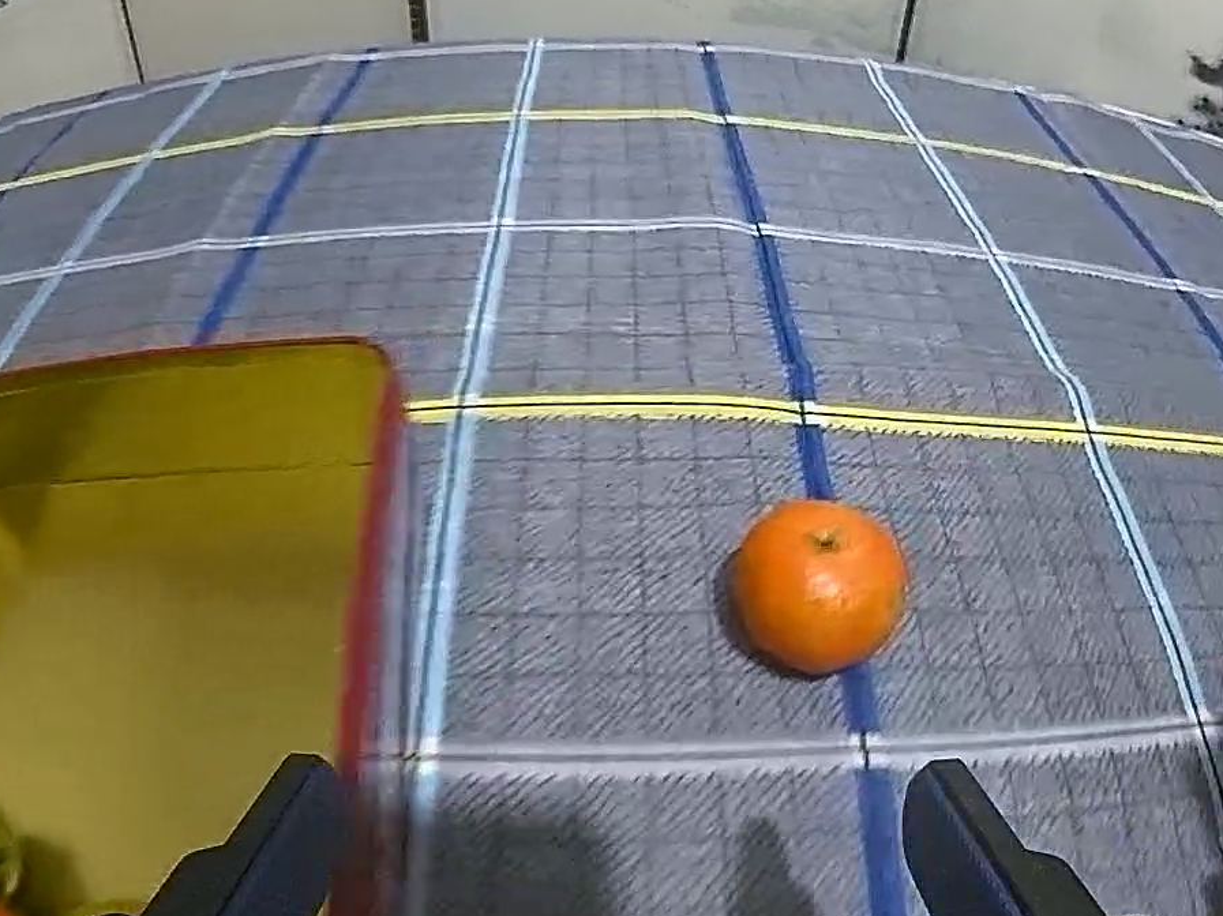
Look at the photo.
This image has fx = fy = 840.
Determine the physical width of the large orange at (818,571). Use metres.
Approx. 0.041 m.

